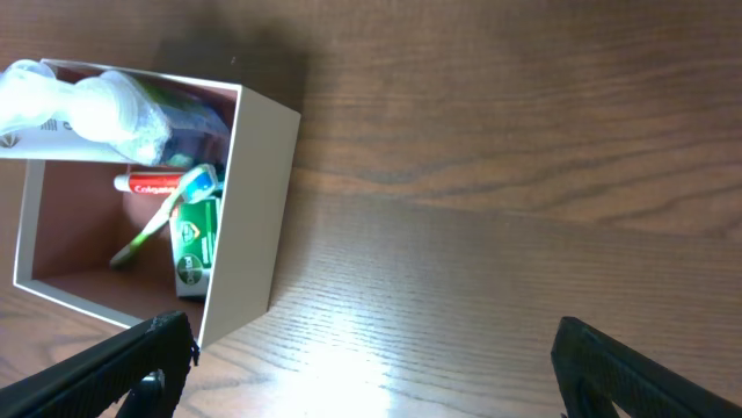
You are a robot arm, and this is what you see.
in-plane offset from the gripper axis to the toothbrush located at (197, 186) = left by 5.6 in, then down by 1.7 in
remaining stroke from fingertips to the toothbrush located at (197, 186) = 8.6 in
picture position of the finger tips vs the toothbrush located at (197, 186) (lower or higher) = lower
